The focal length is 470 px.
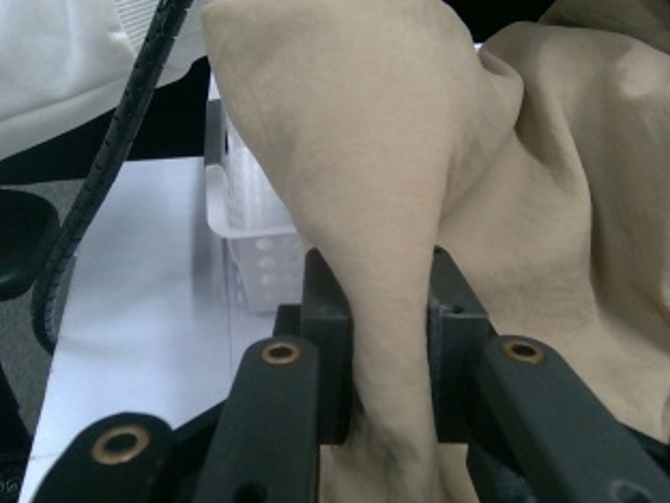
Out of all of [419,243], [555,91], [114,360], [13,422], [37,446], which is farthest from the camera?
[13,422]

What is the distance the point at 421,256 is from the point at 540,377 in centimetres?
2.8

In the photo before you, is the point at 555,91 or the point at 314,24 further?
the point at 555,91

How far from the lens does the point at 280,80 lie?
94 millimetres

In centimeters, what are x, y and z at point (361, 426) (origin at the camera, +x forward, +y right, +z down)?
(7.9, 0.5, 3.0)

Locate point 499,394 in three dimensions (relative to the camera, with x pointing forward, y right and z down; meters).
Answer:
(0.065, 0.023, 0.020)

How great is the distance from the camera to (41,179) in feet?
3.824

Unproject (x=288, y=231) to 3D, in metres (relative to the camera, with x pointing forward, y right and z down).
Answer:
(0.244, -0.024, -0.011)

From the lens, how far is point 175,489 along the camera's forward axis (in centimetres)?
6.1

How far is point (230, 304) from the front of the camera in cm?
31.1

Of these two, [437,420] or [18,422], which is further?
[18,422]

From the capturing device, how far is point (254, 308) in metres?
0.301

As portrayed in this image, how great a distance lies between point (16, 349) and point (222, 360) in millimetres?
984

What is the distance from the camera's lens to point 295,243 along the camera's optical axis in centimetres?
25.2

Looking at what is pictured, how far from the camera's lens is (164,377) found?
0.276 meters

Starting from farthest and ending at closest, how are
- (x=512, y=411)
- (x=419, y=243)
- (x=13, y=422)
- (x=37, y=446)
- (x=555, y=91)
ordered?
(x=13, y=422) → (x=37, y=446) → (x=555, y=91) → (x=419, y=243) → (x=512, y=411)

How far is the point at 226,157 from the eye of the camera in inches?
12.26

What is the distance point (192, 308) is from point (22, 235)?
12.0cm

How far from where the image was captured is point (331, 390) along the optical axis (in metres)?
0.079

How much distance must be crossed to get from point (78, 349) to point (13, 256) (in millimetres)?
71

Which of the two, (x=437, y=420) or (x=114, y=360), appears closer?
(x=437, y=420)

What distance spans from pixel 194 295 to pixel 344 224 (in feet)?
0.833
